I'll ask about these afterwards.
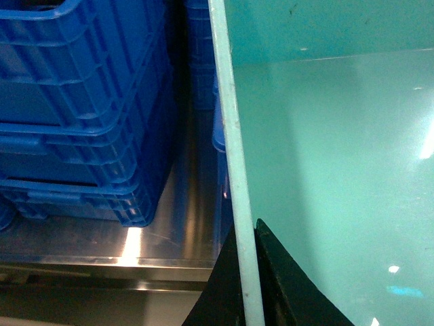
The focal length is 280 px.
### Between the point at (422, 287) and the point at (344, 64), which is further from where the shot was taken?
The point at (344, 64)

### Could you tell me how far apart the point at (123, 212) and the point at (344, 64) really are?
53.4cm

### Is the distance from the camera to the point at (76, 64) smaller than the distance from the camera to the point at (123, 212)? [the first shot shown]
Yes

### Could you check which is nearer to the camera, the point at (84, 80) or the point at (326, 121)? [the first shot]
The point at (326, 121)

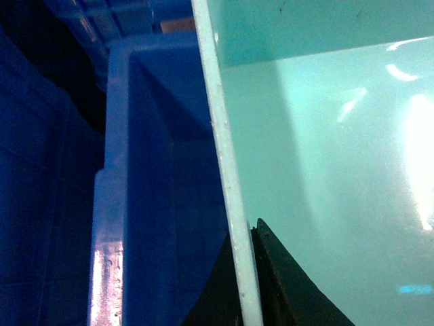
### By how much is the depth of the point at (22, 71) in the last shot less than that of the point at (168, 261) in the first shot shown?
27.5cm

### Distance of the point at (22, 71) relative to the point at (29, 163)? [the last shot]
11.7cm

